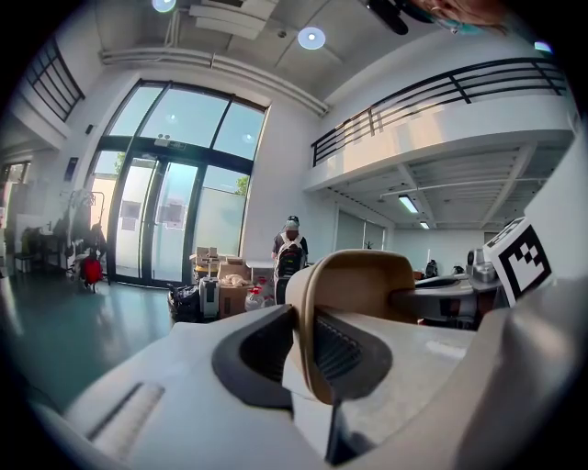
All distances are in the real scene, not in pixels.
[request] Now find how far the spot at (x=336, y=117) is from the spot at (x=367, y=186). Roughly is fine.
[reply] They're about 6 feet apart.
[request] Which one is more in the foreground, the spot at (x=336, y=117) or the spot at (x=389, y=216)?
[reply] The closer one is the spot at (x=336, y=117).
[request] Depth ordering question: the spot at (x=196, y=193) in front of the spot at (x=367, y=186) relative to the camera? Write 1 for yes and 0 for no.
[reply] 1
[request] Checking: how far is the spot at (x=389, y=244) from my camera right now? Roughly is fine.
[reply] Somewhere near 16 feet.
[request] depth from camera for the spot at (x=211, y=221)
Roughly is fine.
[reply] I'd estimate 7 feet.
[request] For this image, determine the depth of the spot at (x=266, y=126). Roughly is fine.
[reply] That's 8 feet.
